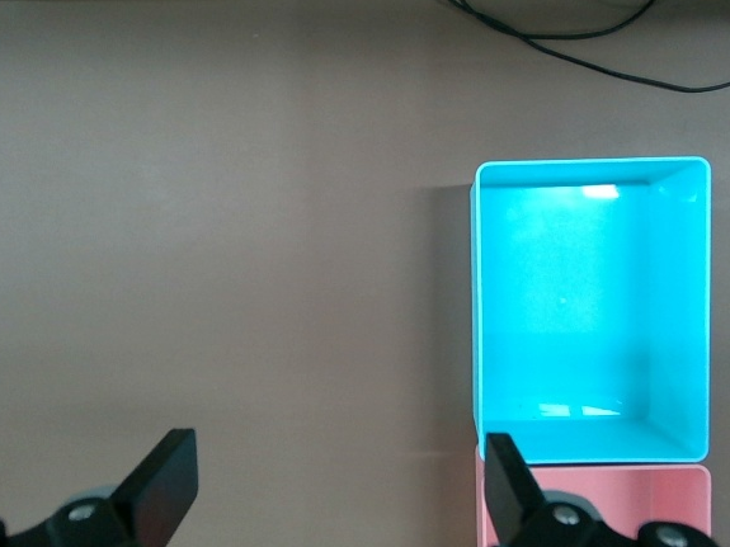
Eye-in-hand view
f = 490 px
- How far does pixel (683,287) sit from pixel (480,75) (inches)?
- That's roughly 13.5 in.
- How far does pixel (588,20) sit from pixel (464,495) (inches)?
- That's roughly 24.2 in.
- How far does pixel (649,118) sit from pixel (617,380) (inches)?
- That's roughly 12.9 in.
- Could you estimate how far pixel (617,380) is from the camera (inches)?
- Around 23.9 in.
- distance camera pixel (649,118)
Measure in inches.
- 23.2 in or so.
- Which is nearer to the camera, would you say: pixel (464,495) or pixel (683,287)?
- Going with pixel (683,287).
